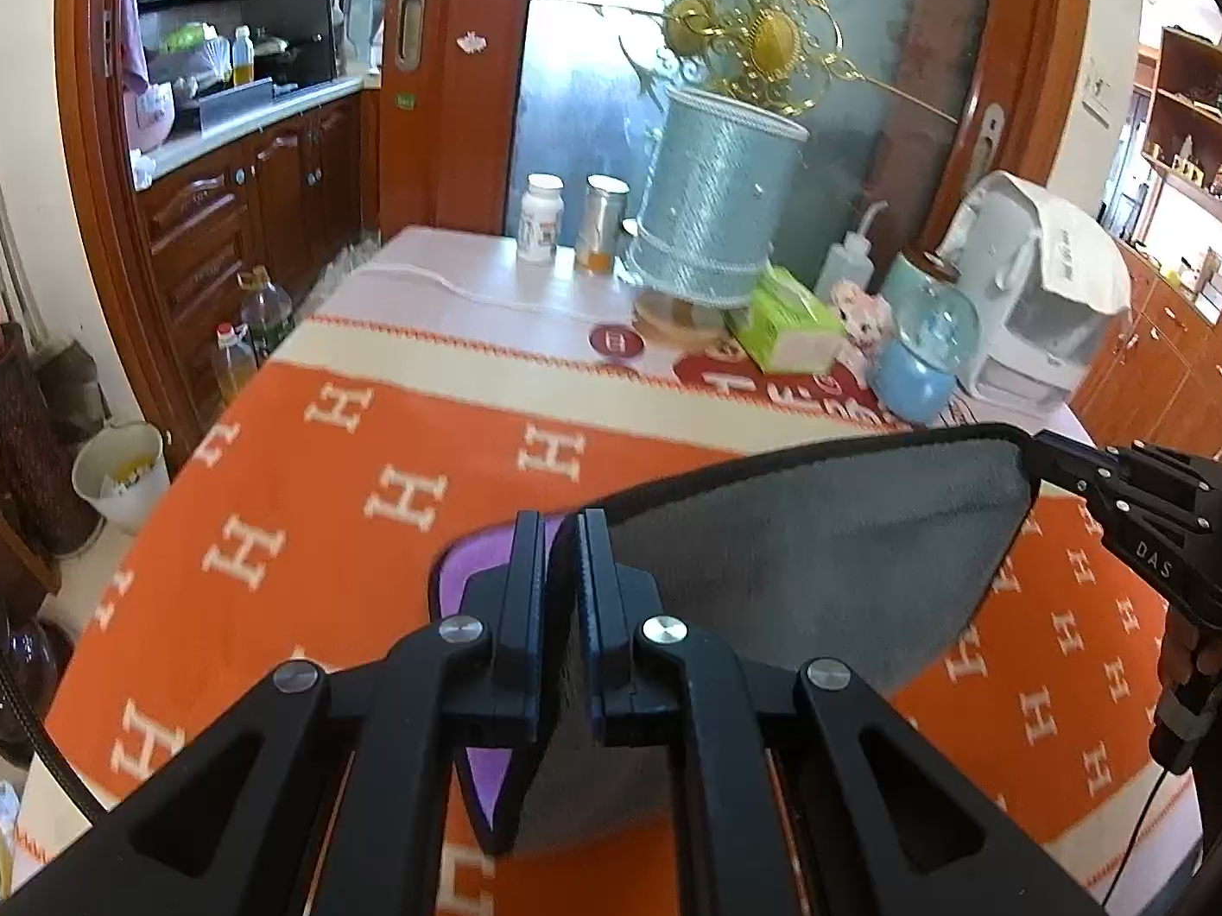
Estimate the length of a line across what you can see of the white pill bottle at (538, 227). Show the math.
Real span ≈ 10.9 cm
Edges: (533, 262), (546, 174)
Span in pixels = sqrt((546 - 533)^2 + (262 - 174)^2) = 89 px
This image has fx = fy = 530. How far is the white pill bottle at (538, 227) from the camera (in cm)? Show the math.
Distance = focal length * real span / span in pixels = 530 * 10.9 / 89 = 64.9 cm
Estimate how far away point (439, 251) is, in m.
0.639
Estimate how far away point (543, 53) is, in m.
0.567
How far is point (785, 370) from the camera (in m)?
0.524
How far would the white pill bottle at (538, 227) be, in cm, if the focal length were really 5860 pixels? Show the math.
Distance = focal length * real span / span in pixels = 5860 * 10.9 / 89 = 717.7 cm
